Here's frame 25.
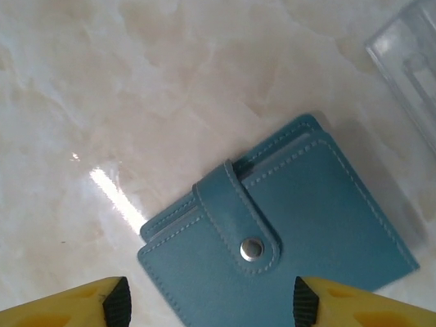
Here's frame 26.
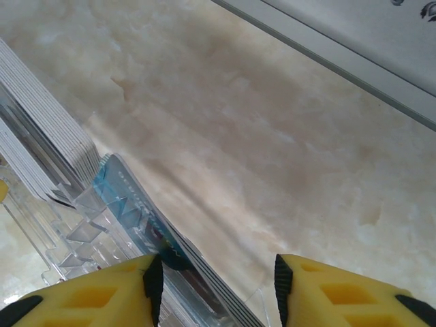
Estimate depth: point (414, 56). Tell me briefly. Somewhere near 20 cm.
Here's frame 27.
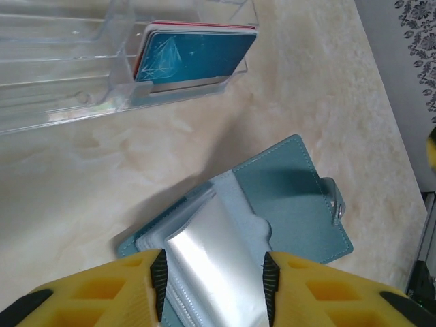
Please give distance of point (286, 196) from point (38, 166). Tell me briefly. The distance is about 16 cm.
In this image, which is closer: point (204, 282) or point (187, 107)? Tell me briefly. The nearer one is point (204, 282).
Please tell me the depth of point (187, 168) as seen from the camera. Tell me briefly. Looks like 20 cm.
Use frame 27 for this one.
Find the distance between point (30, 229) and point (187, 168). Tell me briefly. My estimate is 10 cm.
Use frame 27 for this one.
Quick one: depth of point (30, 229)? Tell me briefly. It's roughly 13 cm from the lens.
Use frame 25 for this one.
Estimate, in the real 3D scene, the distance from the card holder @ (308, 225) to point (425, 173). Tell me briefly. roughly 6 cm
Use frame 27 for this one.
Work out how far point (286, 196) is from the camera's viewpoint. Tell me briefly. Looks like 20 cm.
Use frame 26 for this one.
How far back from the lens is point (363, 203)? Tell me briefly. Looks like 20 cm.
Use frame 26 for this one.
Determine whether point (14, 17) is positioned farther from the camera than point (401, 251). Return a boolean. True
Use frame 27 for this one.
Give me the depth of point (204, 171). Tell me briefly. About 21 cm from the camera.
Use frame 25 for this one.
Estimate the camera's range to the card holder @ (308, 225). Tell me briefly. 13 cm or so.
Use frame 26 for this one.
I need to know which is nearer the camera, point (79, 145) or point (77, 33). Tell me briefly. Point (79, 145) sits closer.
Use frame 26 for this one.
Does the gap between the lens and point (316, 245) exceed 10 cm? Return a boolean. True
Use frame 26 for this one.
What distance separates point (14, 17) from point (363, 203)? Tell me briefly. My estimate is 36 cm.
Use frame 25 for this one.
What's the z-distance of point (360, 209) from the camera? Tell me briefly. 13 cm from the camera.
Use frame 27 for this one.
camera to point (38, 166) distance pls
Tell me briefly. It's 14 cm away.
